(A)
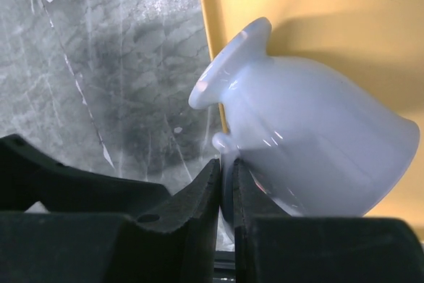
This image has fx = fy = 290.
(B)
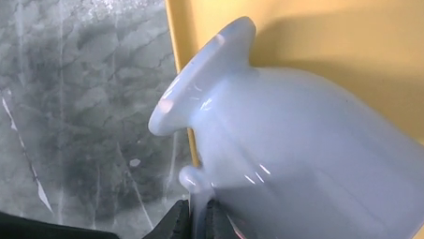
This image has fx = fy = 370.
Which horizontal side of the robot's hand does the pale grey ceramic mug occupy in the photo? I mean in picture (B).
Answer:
right
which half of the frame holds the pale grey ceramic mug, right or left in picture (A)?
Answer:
right
